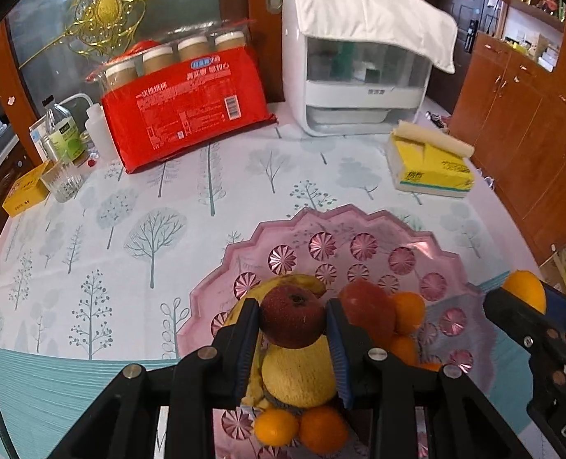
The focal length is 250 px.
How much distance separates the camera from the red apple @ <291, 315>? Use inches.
It's roughly 4.3 in from the lens.
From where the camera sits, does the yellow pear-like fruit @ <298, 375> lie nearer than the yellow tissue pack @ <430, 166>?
Yes.
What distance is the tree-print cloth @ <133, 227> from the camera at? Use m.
Depth: 0.326 m.
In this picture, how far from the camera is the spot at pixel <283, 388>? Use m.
It's about 0.154 m away.
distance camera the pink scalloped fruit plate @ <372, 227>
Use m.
That's 0.243 m.
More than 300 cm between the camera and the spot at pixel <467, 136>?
No.
